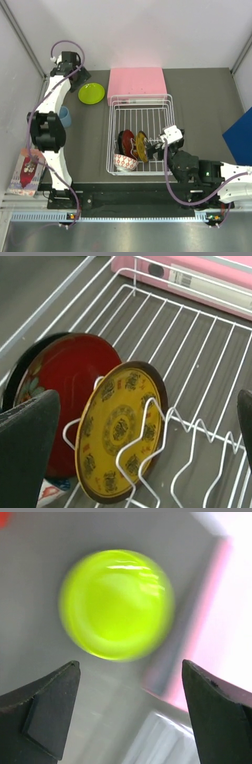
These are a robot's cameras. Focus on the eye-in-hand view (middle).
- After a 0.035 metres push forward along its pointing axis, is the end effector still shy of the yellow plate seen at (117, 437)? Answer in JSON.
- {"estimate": true}
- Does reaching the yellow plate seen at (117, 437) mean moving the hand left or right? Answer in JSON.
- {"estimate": "left"}
